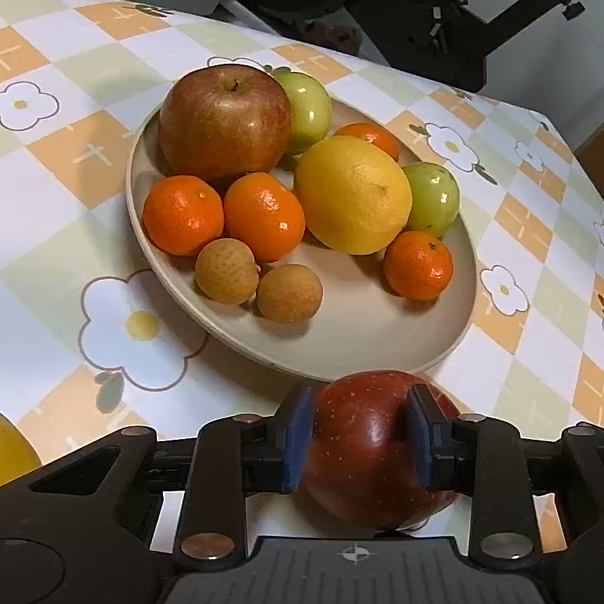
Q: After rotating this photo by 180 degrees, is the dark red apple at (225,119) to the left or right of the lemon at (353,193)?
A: right
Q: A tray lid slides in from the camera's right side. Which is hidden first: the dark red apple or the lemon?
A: the lemon
